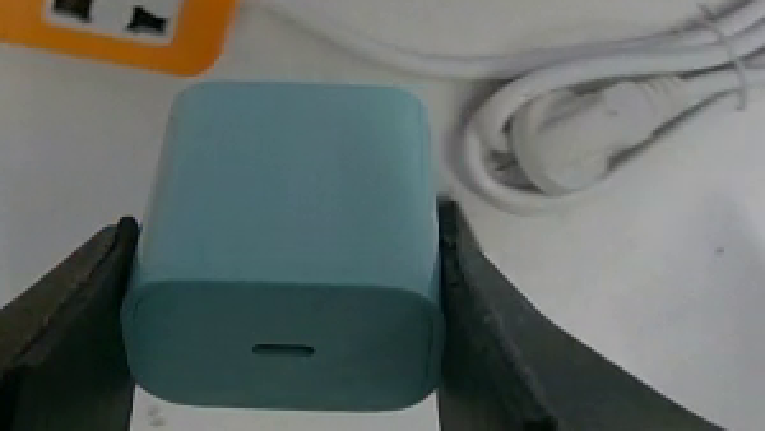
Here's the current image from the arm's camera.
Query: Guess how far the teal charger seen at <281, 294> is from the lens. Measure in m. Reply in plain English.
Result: In this image, the depth of the teal charger seen at <281, 294> is roughly 0.123 meters.
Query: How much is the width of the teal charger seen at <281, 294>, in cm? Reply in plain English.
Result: The span of the teal charger seen at <281, 294> from edge to edge is 3.8 centimeters.
